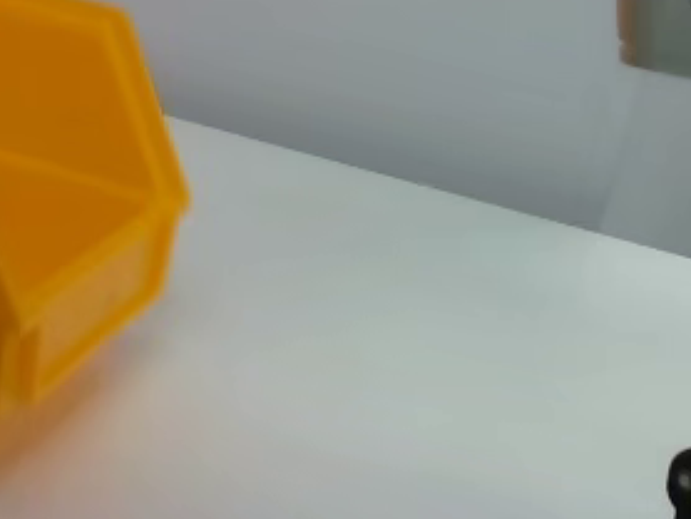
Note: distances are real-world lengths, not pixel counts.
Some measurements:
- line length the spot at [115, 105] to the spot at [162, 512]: 15.0 centimeters
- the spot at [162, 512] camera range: 46.1 centimeters
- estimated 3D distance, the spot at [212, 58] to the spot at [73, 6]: 35.5 centimeters
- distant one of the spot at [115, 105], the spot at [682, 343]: the spot at [682, 343]
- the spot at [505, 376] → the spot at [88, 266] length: 21.1 centimeters
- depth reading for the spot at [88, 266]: 46.7 centimeters
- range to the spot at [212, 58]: 87.9 centimeters
